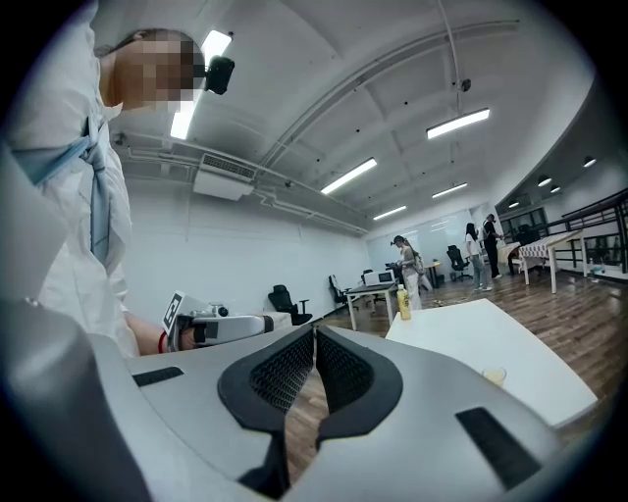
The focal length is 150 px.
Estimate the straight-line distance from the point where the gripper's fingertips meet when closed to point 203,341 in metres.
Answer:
0.149

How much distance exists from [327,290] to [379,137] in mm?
3886

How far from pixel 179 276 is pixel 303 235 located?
9.303 feet

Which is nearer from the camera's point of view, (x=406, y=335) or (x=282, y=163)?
(x=406, y=335)

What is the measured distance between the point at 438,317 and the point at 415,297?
2.030m

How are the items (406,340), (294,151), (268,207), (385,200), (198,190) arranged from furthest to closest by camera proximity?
(385,200) > (268,207) > (294,151) > (198,190) > (406,340)

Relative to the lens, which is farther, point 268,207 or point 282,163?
point 268,207

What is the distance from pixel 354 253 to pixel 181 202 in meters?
5.356

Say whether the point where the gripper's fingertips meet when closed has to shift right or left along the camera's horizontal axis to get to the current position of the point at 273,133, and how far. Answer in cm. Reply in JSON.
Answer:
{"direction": "left", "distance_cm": 64.4}

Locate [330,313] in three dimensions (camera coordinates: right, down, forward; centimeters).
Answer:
(42.1, 165.9, 390.9)

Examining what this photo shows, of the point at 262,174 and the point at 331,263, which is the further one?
the point at 331,263

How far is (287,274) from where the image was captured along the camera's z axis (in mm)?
3184

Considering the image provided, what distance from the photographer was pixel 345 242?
17.459ft

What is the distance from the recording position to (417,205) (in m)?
4.866

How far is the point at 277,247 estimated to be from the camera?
316.8 centimetres

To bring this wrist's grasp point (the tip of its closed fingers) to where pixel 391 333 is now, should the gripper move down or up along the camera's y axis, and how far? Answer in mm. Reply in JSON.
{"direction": "down", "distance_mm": 339}

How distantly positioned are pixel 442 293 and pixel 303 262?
3.669 meters

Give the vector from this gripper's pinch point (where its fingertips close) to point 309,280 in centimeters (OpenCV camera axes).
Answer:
(-12.6, 63.4, 352.1)

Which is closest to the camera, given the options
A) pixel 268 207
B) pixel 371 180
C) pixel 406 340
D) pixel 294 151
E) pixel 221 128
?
pixel 406 340

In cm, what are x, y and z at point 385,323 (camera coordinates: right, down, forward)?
(136.8, 136.2, 257.5)

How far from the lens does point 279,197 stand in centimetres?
330.9

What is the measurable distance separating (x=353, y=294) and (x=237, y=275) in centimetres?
206.3

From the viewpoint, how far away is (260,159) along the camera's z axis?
2.351 m

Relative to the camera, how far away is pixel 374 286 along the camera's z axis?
2531mm

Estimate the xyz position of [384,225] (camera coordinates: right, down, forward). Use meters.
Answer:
(2.886, -1.142, 5.791)

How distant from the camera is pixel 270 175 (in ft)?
9.242

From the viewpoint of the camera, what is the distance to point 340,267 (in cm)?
472.5
